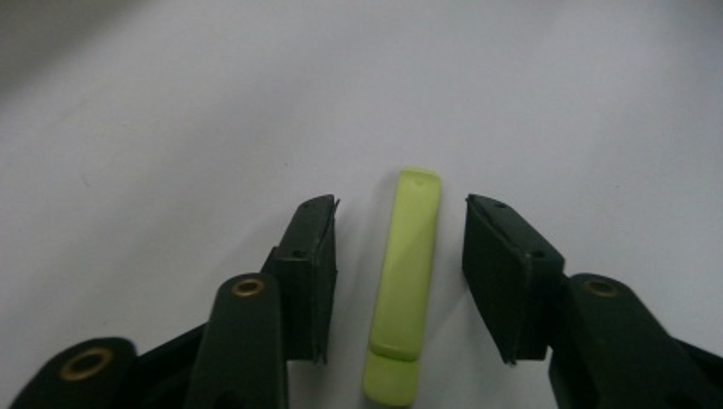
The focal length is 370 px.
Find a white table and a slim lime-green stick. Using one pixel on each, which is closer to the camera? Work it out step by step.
White table: at (171, 128), depth ~ 12.9 cm
Slim lime-green stick: at (404, 285), depth ~ 9.7 cm
Depths: 9.7 < 12.9
Answer: slim lime-green stick
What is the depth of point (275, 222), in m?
0.115
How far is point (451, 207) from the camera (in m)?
0.119
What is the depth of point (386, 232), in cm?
11.4
